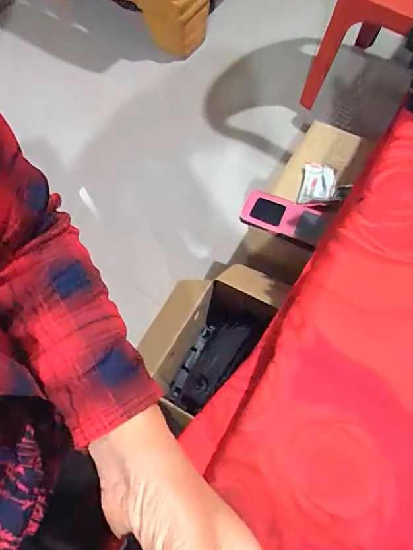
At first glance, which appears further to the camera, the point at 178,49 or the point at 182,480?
the point at 178,49

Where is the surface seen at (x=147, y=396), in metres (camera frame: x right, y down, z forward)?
(-0.039, 0.080, 0.268)

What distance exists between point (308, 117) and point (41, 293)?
3.908 feet

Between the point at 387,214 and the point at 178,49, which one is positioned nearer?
the point at 387,214

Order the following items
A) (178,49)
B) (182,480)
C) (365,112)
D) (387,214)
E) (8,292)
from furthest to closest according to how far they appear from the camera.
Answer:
(365,112) → (178,49) → (387,214) → (8,292) → (182,480)

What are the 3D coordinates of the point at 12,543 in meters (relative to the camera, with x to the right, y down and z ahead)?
(-0.143, 0.198, 0.300)

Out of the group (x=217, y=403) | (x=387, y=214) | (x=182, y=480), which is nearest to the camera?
(x=182, y=480)

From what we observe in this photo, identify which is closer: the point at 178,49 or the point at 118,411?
the point at 118,411

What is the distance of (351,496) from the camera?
304mm

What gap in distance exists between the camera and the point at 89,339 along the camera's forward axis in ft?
0.908

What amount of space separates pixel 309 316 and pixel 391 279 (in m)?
0.092

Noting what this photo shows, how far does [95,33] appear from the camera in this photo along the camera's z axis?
1499 millimetres

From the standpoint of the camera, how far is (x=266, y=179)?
118.9cm

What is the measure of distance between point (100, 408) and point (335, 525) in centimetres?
19.1

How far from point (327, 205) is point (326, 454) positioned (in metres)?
0.589

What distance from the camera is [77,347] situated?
0.272 m

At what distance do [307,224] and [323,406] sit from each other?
514mm

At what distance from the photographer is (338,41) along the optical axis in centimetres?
140.2

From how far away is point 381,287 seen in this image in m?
0.392

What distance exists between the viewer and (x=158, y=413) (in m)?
0.270

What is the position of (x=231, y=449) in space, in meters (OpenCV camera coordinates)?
(0.020, 0.137, 0.320)

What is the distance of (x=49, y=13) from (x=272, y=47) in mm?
858

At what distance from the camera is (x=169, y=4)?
4.214 feet
